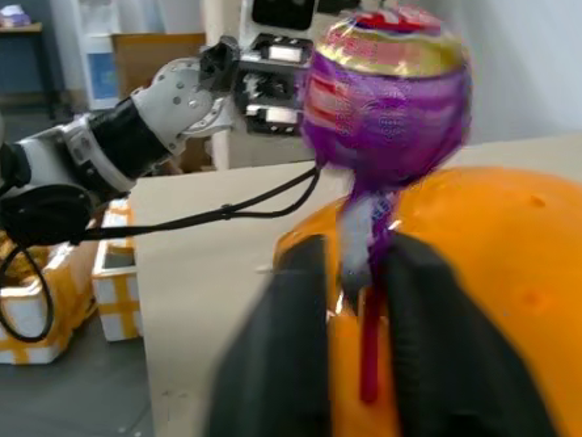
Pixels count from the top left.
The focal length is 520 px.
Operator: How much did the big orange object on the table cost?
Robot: I can't tell its price from the photo.
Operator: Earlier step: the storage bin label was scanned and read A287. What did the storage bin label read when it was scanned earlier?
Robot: It read A287.
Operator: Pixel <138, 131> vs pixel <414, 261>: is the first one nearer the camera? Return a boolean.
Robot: False
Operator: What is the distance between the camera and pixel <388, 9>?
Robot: Around 91 millimetres.
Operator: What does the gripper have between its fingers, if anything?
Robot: The gripper is holding a lollipop in a purple wrapper by its stick end.
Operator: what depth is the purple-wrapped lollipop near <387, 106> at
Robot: It's roughly 80 millimetres from the lens.
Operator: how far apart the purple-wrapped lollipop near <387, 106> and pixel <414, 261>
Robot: Approximately 25 millimetres.
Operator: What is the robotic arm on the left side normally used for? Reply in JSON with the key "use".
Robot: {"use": "moving and handling objects automatically"}
